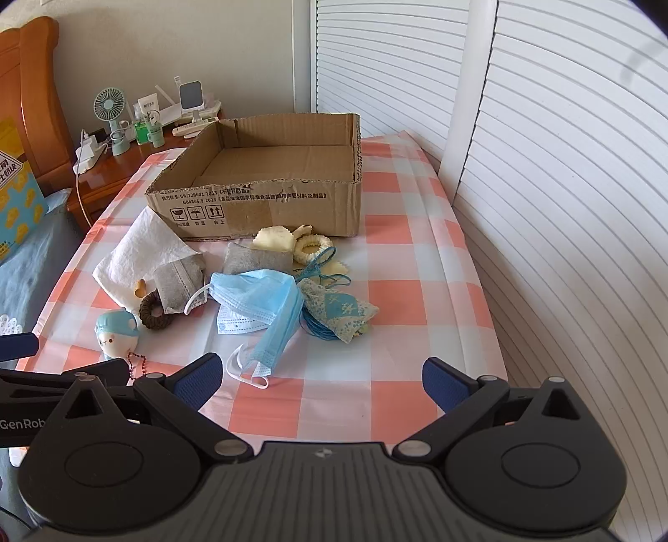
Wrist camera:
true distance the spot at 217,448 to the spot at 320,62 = 43.1 inches
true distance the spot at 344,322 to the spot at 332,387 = 2.2 inches
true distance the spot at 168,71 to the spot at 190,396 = 42.6 inches
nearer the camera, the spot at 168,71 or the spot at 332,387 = The spot at 332,387
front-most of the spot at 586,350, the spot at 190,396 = The spot at 190,396
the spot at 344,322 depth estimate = 10.3 inches
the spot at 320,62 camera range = 32.9 inches
